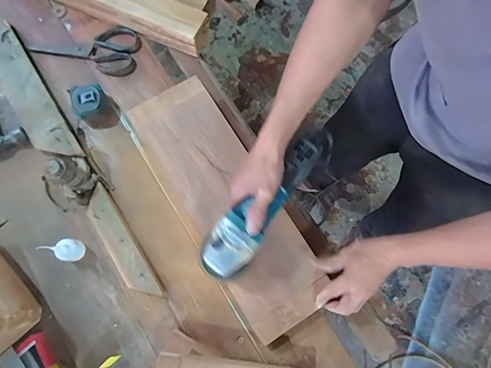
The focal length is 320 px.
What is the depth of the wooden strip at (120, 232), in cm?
56.5
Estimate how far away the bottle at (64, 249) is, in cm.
54.7
